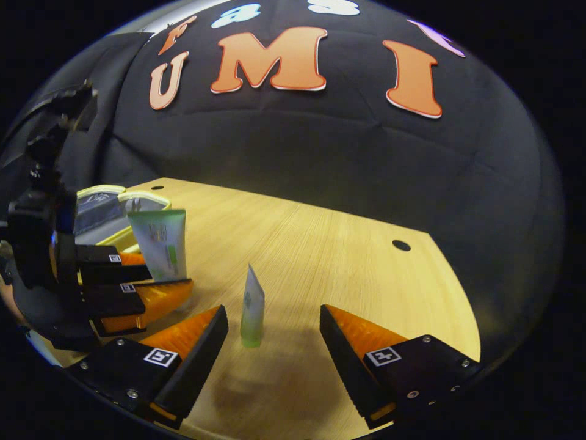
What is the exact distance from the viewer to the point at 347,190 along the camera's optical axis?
0.548 m

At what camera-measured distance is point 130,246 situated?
0.771 feet

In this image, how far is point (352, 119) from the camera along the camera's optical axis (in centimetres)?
42.6

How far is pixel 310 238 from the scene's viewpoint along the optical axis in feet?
1.427

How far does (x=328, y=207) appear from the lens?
59.8cm

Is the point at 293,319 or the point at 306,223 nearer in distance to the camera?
the point at 293,319

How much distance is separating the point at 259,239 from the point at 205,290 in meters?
0.179

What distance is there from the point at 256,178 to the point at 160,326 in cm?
53.8

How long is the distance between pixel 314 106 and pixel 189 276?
1.705 ft

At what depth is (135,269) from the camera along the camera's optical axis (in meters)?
0.151

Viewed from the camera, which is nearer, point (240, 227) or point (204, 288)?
point (204, 288)

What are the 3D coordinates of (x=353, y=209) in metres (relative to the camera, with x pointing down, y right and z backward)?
(-0.035, 0.185, -0.577)

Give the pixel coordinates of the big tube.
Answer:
[160,241]

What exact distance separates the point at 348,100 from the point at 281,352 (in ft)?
1.911

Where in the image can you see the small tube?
[252, 305]

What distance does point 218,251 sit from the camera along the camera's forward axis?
1.140 feet

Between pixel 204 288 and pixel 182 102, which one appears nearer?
pixel 204 288

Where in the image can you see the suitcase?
(102, 205)

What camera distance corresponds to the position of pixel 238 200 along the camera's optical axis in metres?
0.581

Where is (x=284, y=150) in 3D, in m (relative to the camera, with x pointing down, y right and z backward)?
(-0.227, -0.020, -0.531)
